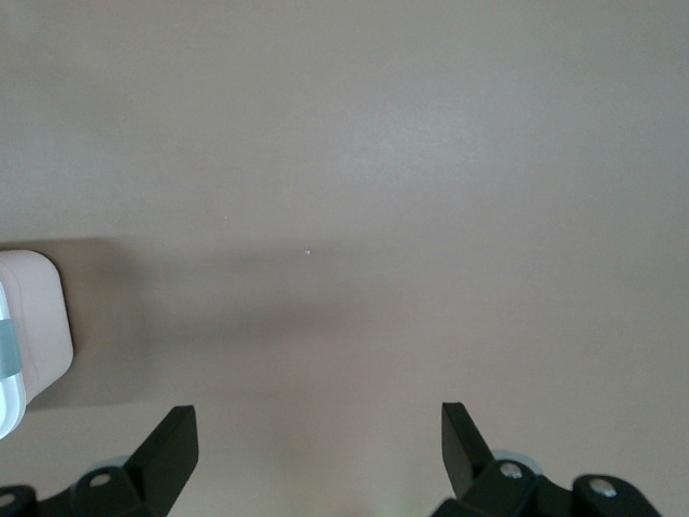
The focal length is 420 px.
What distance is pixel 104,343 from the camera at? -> Around 61.8 centimetres
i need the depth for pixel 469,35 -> Around 53.4 centimetres
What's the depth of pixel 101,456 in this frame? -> Around 65.1 centimetres
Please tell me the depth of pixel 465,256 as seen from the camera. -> Around 58.5 centimetres
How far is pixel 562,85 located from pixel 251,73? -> Around 41.0 centimetres
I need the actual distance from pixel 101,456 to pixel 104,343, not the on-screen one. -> Around 19.0 centimetres
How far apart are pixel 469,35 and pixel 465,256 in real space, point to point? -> Around 29.1 centimetres
